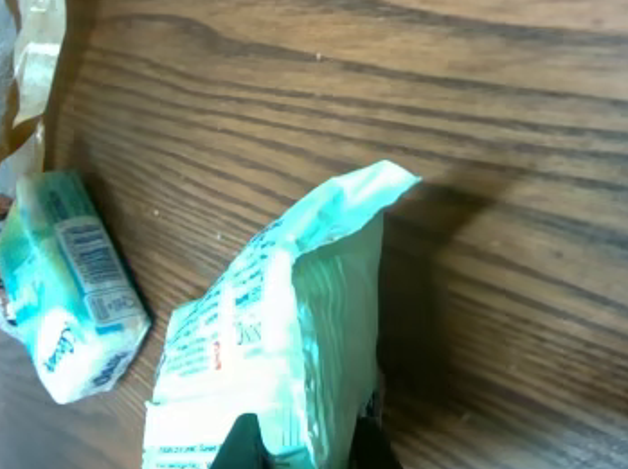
[request] Which way — left or right — should the gripper slide to avoid the barcode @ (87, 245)?
[reply] right
[request] Is the barcode to the right of the packet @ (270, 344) or to the left of it, in the image?
[reply] left
[request] For the barcode to reach the packet, which vertical direction in the image does it need to move?
[reply] down
[request] Would going 50 mm forward take the gripper's fingertips beyond the barcode? True or false?
[reply] false
